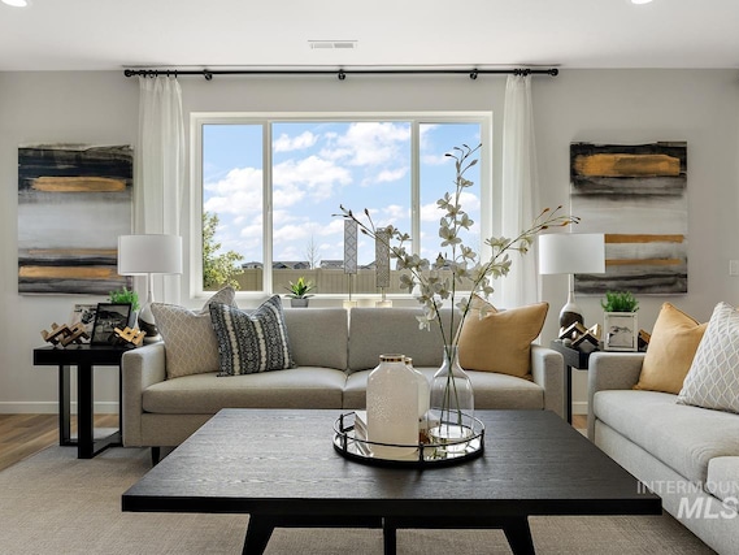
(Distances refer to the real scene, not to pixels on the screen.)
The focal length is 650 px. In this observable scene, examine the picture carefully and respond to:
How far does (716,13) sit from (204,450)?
362 cm

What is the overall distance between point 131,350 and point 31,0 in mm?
1954

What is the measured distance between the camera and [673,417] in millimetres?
2463

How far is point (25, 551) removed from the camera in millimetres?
2367

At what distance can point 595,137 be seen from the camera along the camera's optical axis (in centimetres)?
471

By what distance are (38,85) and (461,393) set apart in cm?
422

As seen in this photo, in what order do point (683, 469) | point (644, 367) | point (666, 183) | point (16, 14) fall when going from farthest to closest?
point (666, 183)
point (16, 14)
point (644, 367)
point (683, 469)

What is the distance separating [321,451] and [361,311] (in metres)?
2.06

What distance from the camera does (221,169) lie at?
4933 mm

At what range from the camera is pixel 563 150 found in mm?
4719

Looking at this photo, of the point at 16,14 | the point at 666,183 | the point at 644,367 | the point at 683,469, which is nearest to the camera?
the point at 683,469

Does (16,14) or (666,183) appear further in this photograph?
(666,183)

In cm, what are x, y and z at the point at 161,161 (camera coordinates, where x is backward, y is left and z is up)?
(-466, 148, 82)

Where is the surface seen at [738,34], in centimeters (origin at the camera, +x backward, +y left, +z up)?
(-401, -227, 150)

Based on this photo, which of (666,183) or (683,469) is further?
(666,183)

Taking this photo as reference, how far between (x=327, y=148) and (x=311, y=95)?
416mm

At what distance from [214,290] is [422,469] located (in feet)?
11.3

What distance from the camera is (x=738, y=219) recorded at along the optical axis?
4.68 m

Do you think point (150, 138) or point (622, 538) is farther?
point (150, 138)

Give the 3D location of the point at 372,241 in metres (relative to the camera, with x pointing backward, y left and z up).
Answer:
(-4.85, -0.02, 0.27)

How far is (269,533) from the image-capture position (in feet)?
6.14

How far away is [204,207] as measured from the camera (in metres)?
4.93

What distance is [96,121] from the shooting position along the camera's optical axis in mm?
4756
